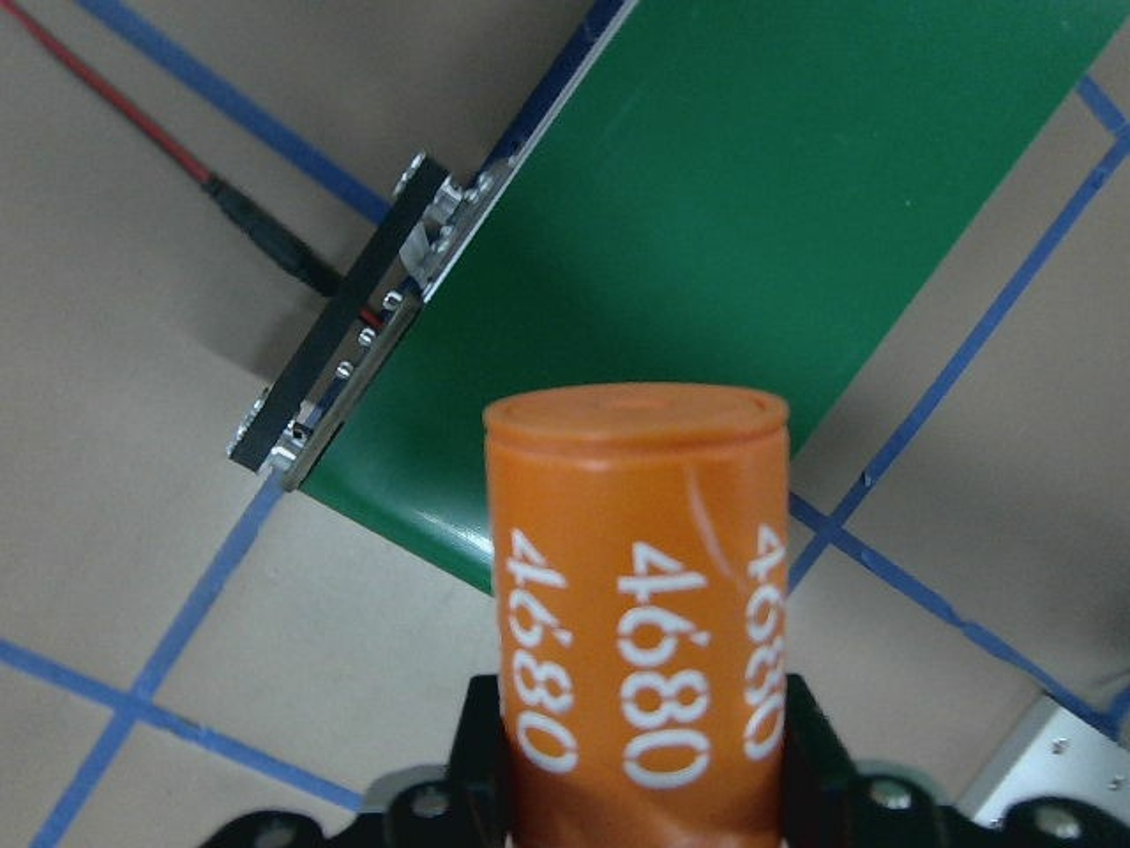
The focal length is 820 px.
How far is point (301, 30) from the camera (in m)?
0.304
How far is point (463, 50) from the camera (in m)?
0.317
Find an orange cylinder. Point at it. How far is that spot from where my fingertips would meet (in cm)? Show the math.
Where the fingertips would meet: at (633, 720), depth ≈ 16.0 cm
Orange cylinder: at (634, 603), depth ≈ 11.2 cm
Ahead = object depth − fingertip depth = 11.2 − 16.0 = -4.8 cm
Right of the fingertips ≈ -0.3 cm
Down from the fingertips ≈ -3.4 cm
Total distance = √(ahead² + right² + down²) = √((-4.8)² + (-0.3)² + (-3.4)²) = 5.9 cm
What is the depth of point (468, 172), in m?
0.327
